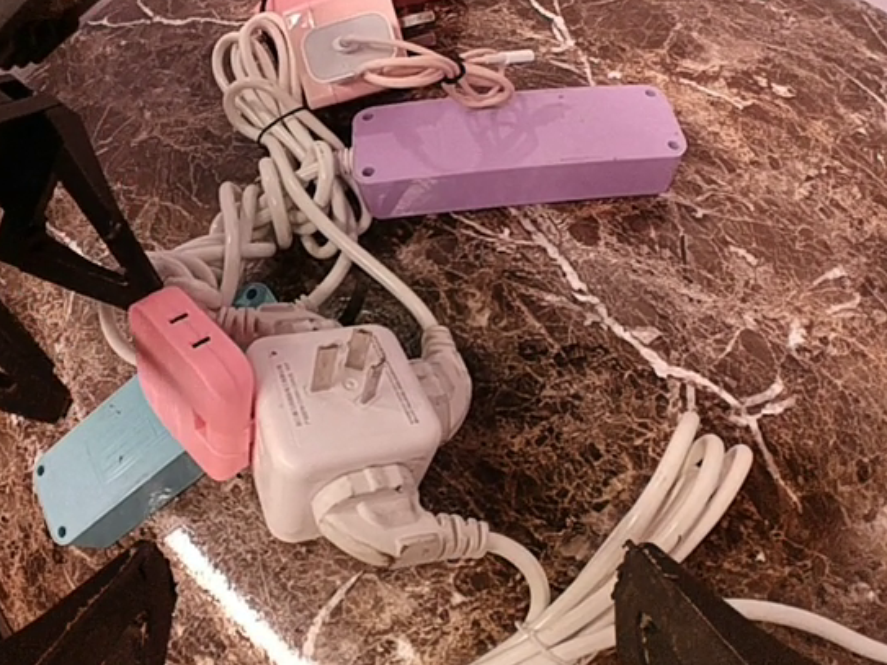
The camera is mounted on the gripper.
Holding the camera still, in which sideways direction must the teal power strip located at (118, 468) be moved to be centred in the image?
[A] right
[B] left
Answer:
A
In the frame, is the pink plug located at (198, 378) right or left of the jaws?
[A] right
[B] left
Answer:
B
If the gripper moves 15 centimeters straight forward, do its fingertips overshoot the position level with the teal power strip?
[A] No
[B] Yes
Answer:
B
